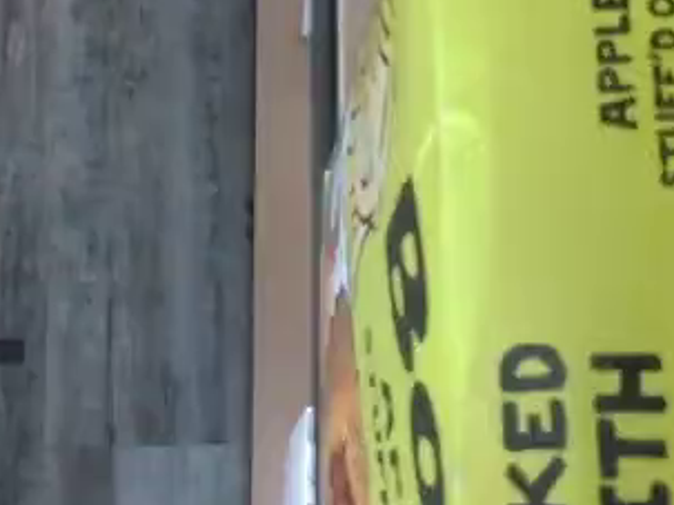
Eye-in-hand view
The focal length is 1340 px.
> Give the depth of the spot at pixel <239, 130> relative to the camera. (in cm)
105.6 cm
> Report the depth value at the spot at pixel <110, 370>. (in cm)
100.5 cm
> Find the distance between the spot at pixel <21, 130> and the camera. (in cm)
104.0 cm
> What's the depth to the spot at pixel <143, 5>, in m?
1.072 m
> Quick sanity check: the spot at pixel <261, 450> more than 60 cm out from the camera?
yes
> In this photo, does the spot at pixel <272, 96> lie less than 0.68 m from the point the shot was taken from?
no
